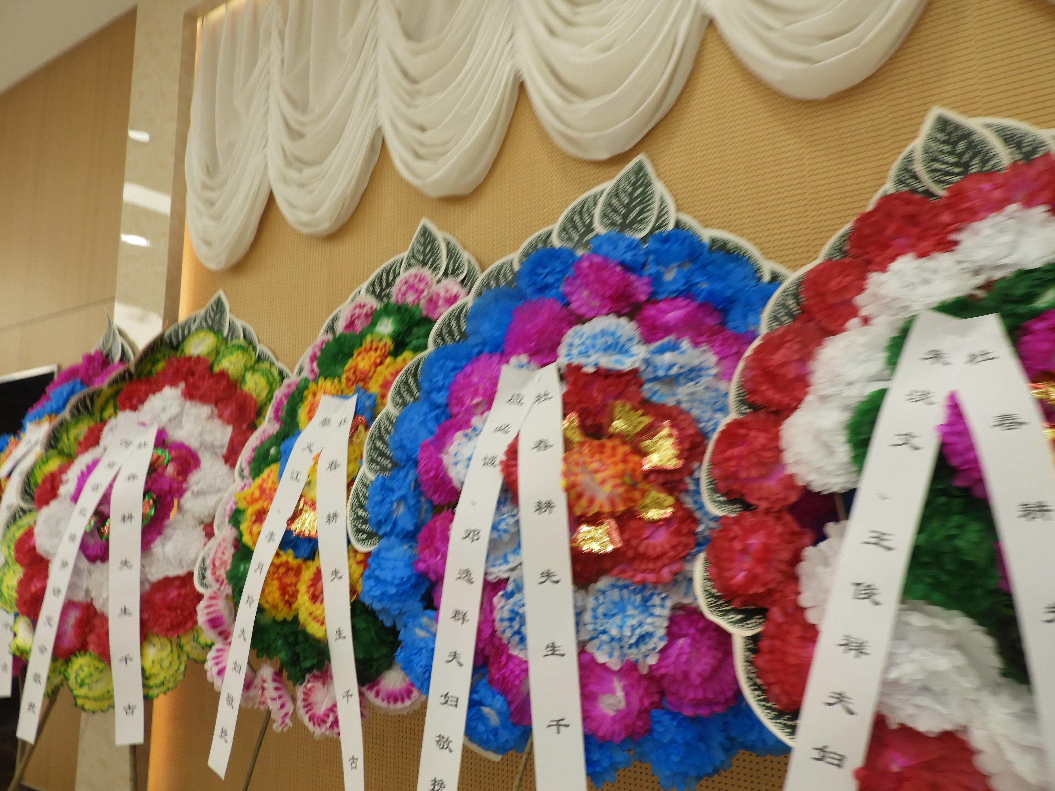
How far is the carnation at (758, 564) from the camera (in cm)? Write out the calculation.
Endpoints: (707, 545), (809, 545)
Actual size ≈ 17.9 cm
Size in the image = 809 - 707 = 102 px
Focal length ≈ 730 px
Depth = focal length · actual size / size in the image = 730 · 17.9 / 102 = 128.1 cm
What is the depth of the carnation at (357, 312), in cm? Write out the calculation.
Endpoints: (364, 296), (350, 332)
Actual size ≈ 11.0 cm
Size in the image = √((364 - 350)² + (332 - 296)²) = 39 px
Depth = focal length · actual size / size in the image = 730 · 11.0 / 39 = 205.9 cm
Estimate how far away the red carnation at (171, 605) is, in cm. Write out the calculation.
Endpoints: (171, 576), (171, 637)
Actual size ≈ 17.3 cm
Size in the image = 637 - 576 = 61 px
Depth = focal length · actual size / size in the image = 730 · 17.3 / 61 = 207.0 cm
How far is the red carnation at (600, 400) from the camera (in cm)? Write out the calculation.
Endpoints: (562, 399), (642, 399)
Actual size ≈ 15.4 cm
Size in the image = 642 - 562 = 80 px
Depth = focal length · actual size / size in the image = 730 · 15.4 / 80 = 140.5 cm
